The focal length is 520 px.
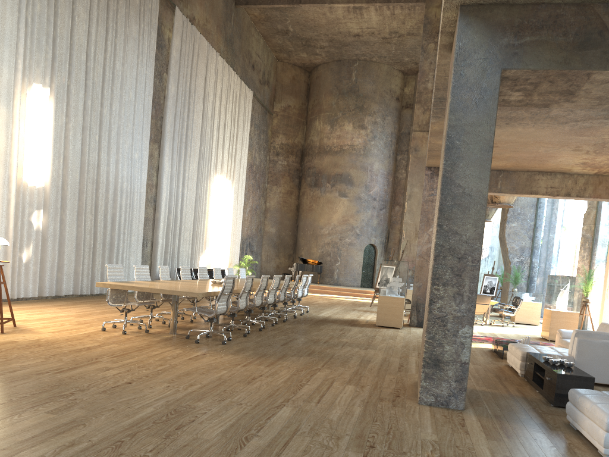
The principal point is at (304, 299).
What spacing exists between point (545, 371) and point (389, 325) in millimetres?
5983

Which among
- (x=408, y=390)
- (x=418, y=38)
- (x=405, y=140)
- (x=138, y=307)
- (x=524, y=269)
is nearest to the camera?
(x=408, y=390)

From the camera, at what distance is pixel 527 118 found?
8.15 m

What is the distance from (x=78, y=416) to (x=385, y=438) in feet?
7.66

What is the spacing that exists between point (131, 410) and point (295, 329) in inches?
241

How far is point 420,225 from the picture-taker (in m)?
12.6

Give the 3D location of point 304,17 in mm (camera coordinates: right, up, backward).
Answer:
(12, 11811, -21928)

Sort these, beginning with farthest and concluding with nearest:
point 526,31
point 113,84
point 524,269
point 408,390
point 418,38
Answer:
point 418,38
point 524,269
point 113,84
point 408,390
point 526,31

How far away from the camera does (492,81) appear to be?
193 inches

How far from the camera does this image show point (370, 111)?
26.1m

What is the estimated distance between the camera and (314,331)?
10.1 meters

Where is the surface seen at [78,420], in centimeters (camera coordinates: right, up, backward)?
(-166, -89, -384)

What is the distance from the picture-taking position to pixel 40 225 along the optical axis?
1100 centimetres

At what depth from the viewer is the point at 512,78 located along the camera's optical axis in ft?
16.7

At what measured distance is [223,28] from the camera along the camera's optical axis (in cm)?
1982

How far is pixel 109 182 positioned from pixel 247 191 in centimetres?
1146

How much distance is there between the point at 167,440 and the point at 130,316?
680 centimetres

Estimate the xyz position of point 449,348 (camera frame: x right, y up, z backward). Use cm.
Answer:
(142, -49, -511)

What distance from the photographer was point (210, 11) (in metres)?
18.6

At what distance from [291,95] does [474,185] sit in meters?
24.5

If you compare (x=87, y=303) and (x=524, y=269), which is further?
(x=524, y=269)

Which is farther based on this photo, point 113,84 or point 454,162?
point 113,84

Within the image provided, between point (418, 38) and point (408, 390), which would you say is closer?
point (408, 390)
